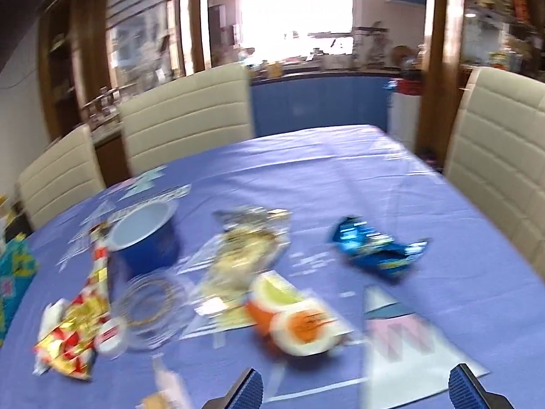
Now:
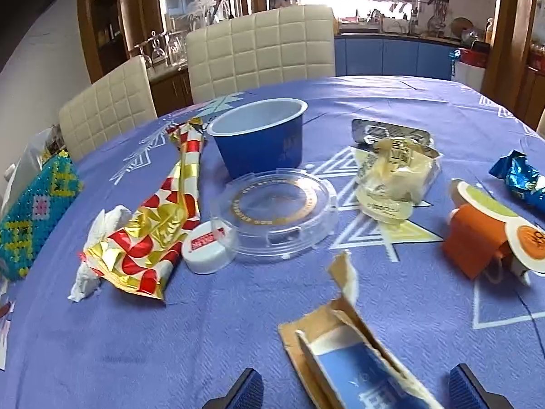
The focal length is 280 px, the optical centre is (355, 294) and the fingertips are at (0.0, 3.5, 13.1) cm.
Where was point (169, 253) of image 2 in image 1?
[91, 343]
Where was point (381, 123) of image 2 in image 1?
[233, 213]
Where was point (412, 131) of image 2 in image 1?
[259, 216]
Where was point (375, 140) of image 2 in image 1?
[233, 227]
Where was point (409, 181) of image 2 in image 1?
[238, 272]
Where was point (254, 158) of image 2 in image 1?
[140, 261]
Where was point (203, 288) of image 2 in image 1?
[111, 369]
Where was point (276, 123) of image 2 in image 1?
[148, 234]
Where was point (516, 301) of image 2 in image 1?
[317, 373]
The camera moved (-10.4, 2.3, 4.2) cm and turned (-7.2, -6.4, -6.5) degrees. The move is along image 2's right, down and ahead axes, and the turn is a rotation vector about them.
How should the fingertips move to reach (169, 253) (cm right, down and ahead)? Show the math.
Match in image 1: (91, 343)
Lens distortion: too large to triangulate
Depth by eye ≈ 15.2 cm
Right of the camera ≈ -12.1 cm
Down from the camera ≈ -2.6 cm
From the fingertips = (right, down, depth) - fingertips = (-12.1, -2.6, 15.2) - (0.0, 3.5, 13.1) = (-12.1, -6.1, 2.1) cm
If I closed now, would that point be between the fingertips? no
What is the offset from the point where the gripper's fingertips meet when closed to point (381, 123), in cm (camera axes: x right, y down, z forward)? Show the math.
Match in image 1: (233, 213)
Lens distortion: too large to triangulate
Depth by eye ≈ 20.9 cm
Right of the camera ≈ 2.2 cm
Down from the camera ≈ -14.7 cm
From the fingertips = (right, down, depth) - fingertips = (2.2, -14.7, 20.9) - (0.0, 3.5, 13.1) = (2.2, -18.2, 7.8) cm
If I closed now, would that point be between the fingertips? no
